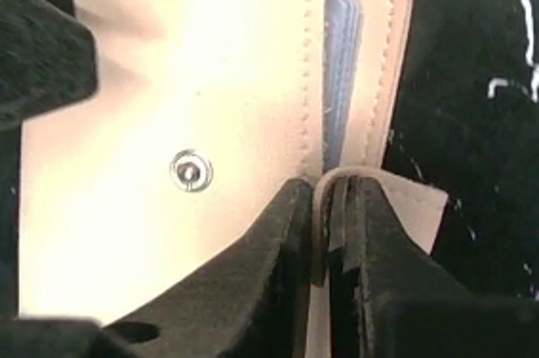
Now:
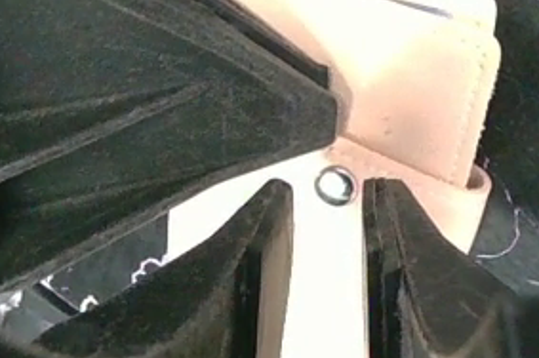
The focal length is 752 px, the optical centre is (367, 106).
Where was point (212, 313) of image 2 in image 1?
on the gripper
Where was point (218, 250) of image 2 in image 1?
on the gripper
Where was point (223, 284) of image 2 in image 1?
on the gripper
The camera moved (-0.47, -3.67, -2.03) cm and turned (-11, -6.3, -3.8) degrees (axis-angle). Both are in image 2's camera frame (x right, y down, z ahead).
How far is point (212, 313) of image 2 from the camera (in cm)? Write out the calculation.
Same point in image 1: it moves with the camera, so can't triangulate
Depth ≈ 7.8 cm
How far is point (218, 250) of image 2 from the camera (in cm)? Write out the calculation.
Same point in image 1: it moves with the camera, so can't triangulate
Depth ≈ 10.0 cm
